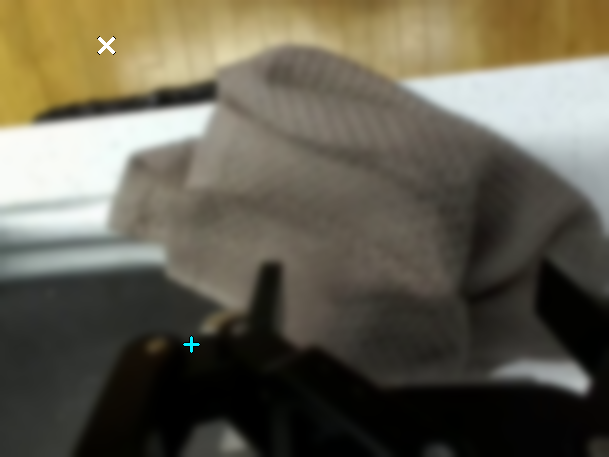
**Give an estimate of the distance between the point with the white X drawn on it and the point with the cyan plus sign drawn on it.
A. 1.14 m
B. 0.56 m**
A

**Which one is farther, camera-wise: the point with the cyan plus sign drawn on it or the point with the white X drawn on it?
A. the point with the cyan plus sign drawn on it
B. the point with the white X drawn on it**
B

